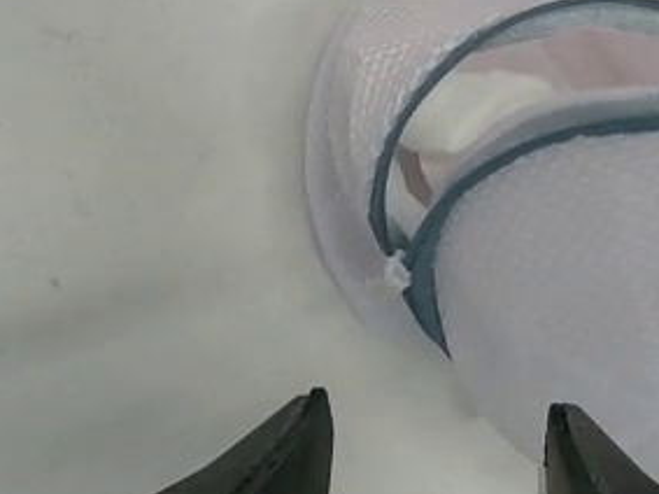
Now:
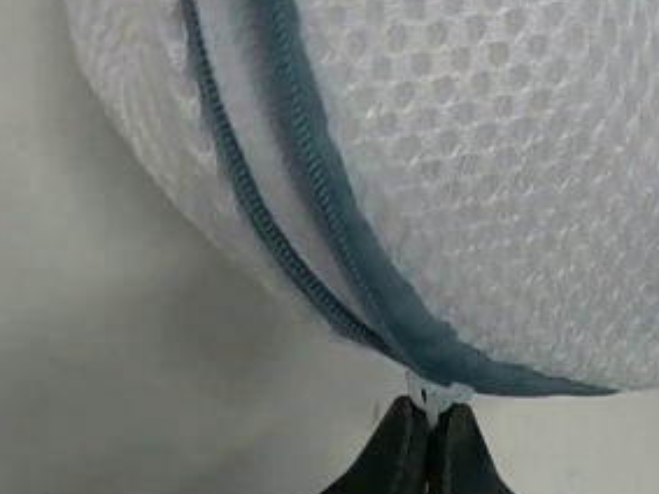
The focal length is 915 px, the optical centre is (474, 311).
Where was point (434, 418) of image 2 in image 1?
on the gripper
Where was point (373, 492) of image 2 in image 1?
on the gripper
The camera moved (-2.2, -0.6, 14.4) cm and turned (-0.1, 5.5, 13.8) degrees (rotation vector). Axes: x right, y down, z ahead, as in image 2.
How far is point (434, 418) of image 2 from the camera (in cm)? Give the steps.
Same point in image 1: it moves with the camera, so can't triangulate
Estimated depth ≈ 13.3 cm
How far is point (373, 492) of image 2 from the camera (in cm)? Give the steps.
Same point in image 1: it moves with the camera, so can't triangulate
Estimated depth ≈ 10.1 cm
